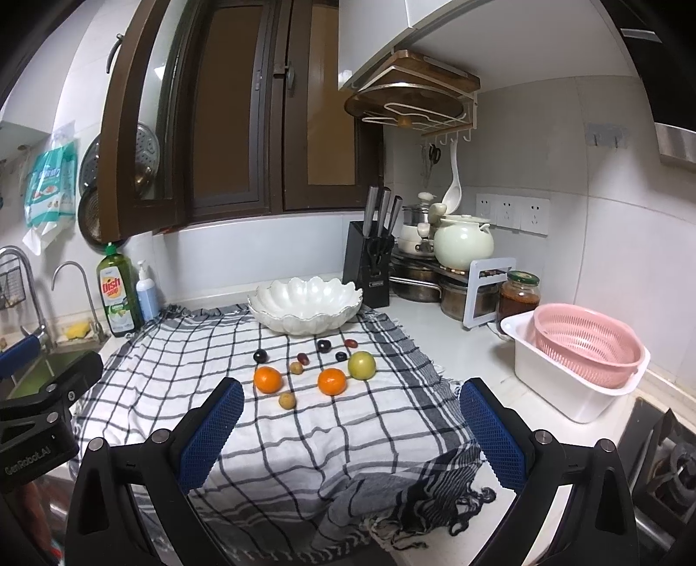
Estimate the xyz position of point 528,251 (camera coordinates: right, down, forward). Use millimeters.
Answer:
(461, -125, 584)

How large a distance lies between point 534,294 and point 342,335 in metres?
0.453

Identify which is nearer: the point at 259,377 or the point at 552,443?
the point at 552,443

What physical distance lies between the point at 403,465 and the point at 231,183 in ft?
2.971

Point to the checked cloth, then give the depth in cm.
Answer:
[305,444], 30.5 cm

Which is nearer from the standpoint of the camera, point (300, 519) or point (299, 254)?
point (300, 519)

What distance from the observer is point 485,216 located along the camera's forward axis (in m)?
0.695

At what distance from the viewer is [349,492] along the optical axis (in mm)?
249

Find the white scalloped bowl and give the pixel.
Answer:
(306, 310)

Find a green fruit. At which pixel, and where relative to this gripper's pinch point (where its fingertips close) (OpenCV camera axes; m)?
(361, 366), offset (0.014, 0.072, 0.301)

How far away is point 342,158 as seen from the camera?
83.2 centimetres

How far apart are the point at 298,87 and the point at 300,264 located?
0.603 metres

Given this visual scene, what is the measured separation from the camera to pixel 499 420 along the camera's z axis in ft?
0.253

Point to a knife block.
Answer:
[366, 266]

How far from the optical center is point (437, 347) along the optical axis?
54.1cm

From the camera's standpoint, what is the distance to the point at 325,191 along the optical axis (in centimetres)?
83.1

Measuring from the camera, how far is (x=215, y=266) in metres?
0.711

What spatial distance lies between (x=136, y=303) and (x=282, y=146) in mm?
641

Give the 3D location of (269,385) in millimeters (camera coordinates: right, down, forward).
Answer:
(-130, 135, 391)

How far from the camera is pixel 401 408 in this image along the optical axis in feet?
1.213

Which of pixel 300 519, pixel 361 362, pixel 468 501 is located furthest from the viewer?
pixel 361 362
